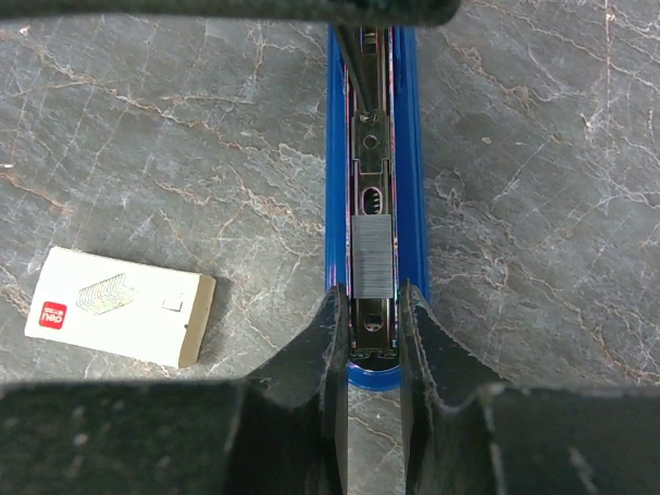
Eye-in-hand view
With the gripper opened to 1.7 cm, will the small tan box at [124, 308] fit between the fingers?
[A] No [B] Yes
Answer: [A]
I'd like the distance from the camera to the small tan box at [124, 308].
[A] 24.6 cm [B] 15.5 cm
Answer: [B]
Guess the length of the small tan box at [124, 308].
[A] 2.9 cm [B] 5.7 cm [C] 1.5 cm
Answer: [B]
